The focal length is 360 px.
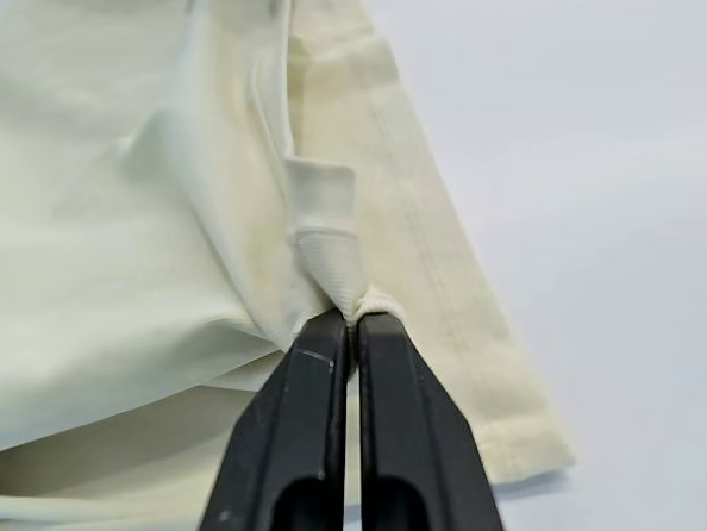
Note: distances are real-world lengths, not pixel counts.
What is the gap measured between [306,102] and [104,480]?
0.171 m

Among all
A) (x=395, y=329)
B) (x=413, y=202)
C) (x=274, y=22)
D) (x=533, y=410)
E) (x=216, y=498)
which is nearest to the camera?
(x=216, y=498)

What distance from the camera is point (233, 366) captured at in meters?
0.111

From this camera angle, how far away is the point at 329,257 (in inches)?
3.87

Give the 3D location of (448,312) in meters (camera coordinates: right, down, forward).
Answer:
(0.033, 0.016, 0.124)

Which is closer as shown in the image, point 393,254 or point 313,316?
point 313,316

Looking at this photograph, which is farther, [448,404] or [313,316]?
[313,316]

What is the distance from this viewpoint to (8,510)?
0.102 metres

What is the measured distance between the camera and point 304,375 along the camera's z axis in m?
0.066

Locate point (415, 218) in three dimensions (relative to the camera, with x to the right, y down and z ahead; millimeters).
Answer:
(25, -19, 147)

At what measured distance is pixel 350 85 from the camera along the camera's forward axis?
18.3 centimetres

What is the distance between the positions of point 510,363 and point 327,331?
0.069 meters

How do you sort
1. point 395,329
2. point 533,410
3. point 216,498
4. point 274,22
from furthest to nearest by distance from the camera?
point 274,22 → point 533,410 → point 395,329 → point 216,498

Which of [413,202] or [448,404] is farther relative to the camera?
[413,202]

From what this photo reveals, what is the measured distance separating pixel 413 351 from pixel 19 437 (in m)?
0.129

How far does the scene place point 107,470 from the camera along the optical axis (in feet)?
0.351

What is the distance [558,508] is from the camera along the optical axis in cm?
9.7

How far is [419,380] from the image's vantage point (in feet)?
0.215

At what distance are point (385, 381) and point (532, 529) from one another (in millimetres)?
75

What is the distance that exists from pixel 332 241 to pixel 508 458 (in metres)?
0.082

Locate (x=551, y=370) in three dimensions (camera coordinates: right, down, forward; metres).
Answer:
(0.064, 0.034, 0.115)

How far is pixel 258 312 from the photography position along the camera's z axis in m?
0.108

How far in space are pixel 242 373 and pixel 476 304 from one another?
8.2 cm
